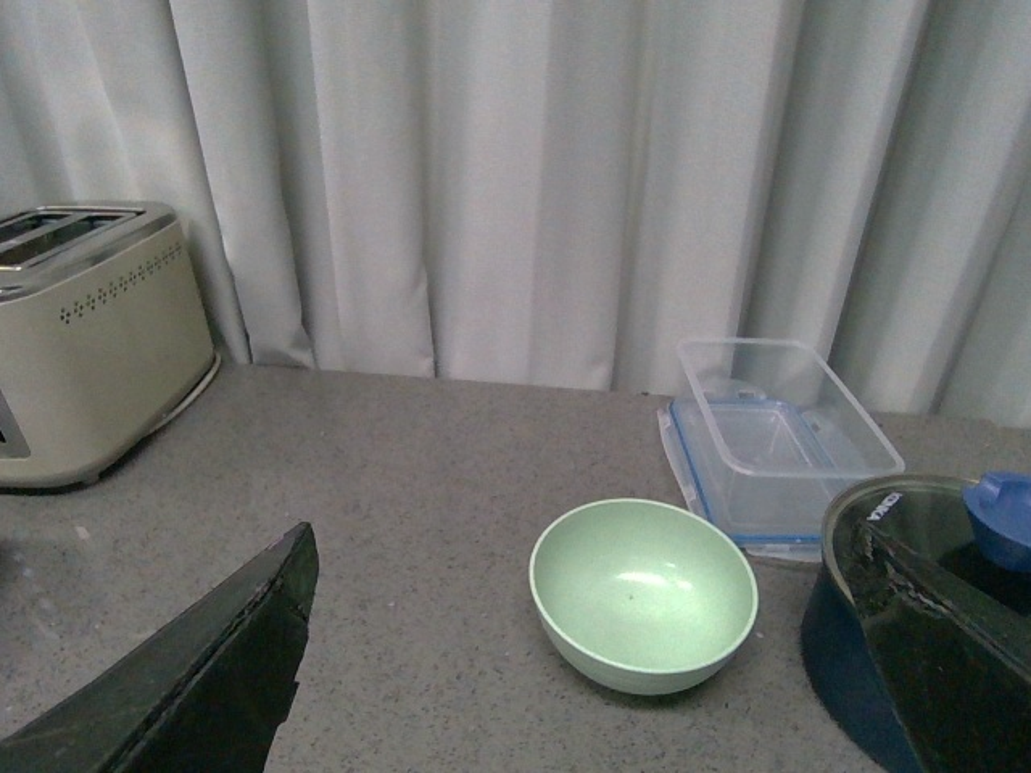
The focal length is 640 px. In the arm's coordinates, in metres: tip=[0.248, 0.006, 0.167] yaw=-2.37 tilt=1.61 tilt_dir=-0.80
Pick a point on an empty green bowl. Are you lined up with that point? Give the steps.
Empty green bowl: at (645, 595)
Where the gripper would land if lowered straight down: below the picture
Gap right in the picture ≈ 0.074 m
Gap up in the picture ≈ 0.241 m
Picture right, in the arm's axes = (cos(yaw), sin(yaw)) = (cos(-2.37), sin(-2.37)) = (-0.717, -0.697)
Picture up, in the arm's axes = (-sin(yaw), cos(yaw)) = (0.697, -0.717)
Move = gap right * picture right + gap up * picture up = 0.074 * (-0.717, -0.697) + 0.241 * (0.697, -0.717) = (0.115, -0.224) m
New position = tip + move = (0.248, 0.006) + (0.115, -0.224) = (0.363, -0.218) m
Length of the move = sqrt(0.115^2 + (-0.224)^2) = 0.252 m
Lined up (within 0.02 m)? 0.252 >= 0.02, so no
